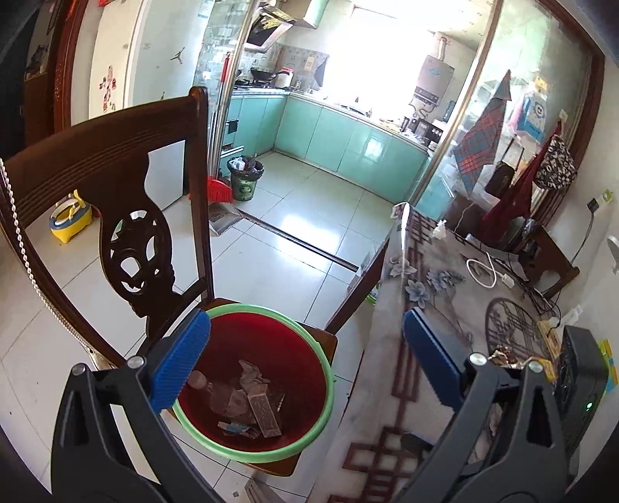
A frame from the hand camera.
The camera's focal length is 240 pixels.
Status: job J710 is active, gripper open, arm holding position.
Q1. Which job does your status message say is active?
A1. The active job is J710.

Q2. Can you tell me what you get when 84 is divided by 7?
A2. Dividing 84 by 7 gives 12.

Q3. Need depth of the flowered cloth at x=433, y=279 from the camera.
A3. 45.6 centimeters

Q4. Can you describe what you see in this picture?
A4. My black and blue gripper is over a red tub with a green rim on a dark wooden chair, next to a table with a patterned cover, and a kitchen with teal cabinets is visible beyond a glass partition.

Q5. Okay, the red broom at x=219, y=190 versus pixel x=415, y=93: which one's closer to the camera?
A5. The red broom at x=219, y=190

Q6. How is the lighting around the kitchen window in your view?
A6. Very bright and overexposed

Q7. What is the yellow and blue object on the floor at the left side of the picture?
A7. A roll of tape, it seems

